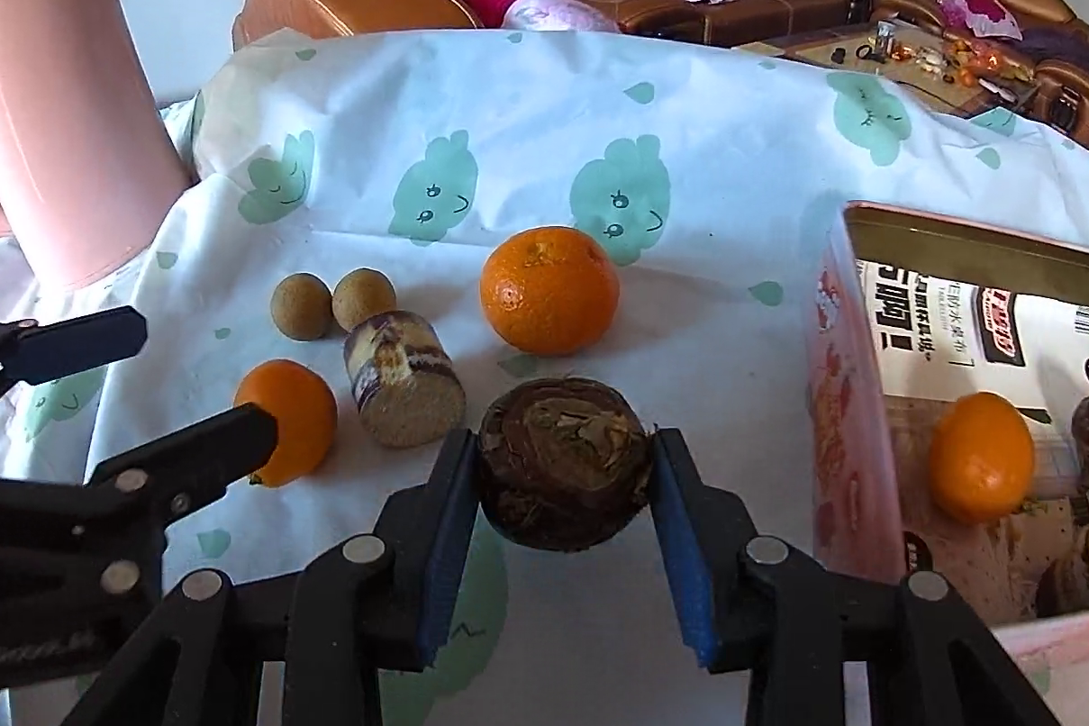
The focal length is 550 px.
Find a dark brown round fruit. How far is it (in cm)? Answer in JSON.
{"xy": [563, 466], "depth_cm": 10.4}
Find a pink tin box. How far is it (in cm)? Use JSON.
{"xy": [833, 403], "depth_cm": 14.5}
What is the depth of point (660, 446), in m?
0.11
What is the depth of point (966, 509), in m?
0.12
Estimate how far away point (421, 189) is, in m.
0.27
